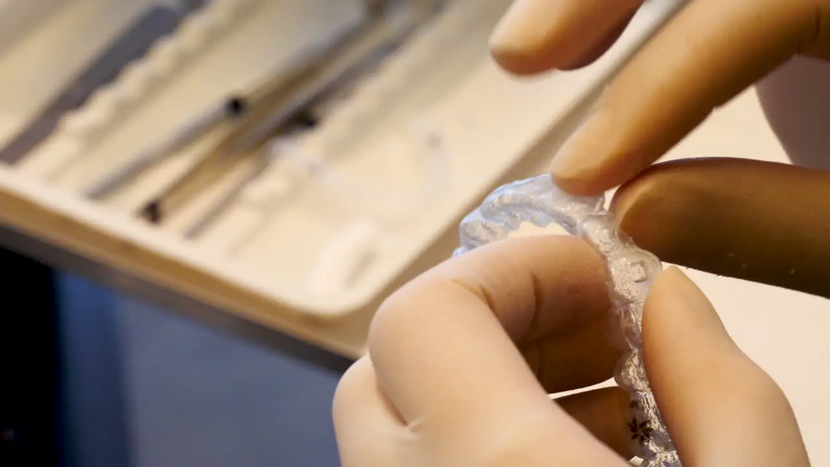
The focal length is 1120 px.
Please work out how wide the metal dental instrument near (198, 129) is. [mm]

Probably around 7 millimetres.

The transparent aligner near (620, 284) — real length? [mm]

Somewhere around 59 millimetres.

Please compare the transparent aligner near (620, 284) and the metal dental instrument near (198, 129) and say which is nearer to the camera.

The transparent aligner is nearer.

